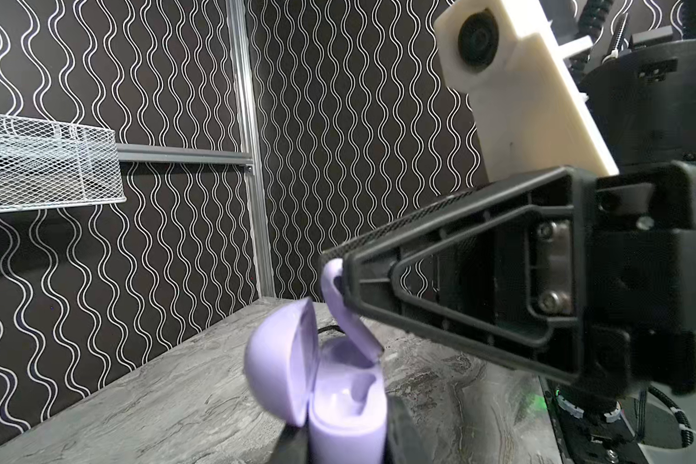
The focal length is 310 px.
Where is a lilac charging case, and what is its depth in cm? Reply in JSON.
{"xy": [318, 385], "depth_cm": 8.2}
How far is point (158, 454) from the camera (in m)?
0.404
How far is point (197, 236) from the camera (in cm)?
79.5
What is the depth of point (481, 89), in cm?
13.7
